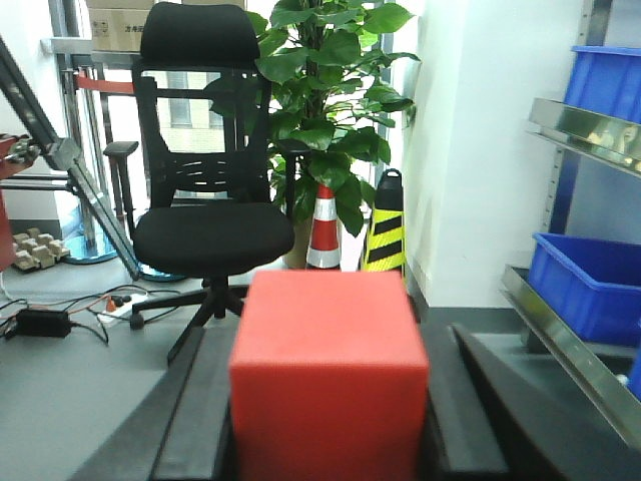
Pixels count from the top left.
> Which one is deeper in the image, point (90, 384) or the magnetic block at pixel (329, 371)? Answer in a sentence.
That would be point (90, 384).
> whether point (608, 34) is farther from the viewer than point (318, 405)
Yes
> Estimate the real-world distance between point (478, 411) and point (608, 34). Roughly is fine. Tell me briefly.
About 6 ft, straight-line.
> Can you tell how far point (364, 69) is from the camera? Roughly is fine. Answer in a sentence.
The camera is 7 ft from point (364, 69).
> What's the distance to point (556, 312) from the camera position? Roughly is fine. Tell me briefly.
Roughly 4 ft from the viewpoint.
> For this image, is the camera closer to point (45, 352) or not, when compared with point (478, 411)?
No
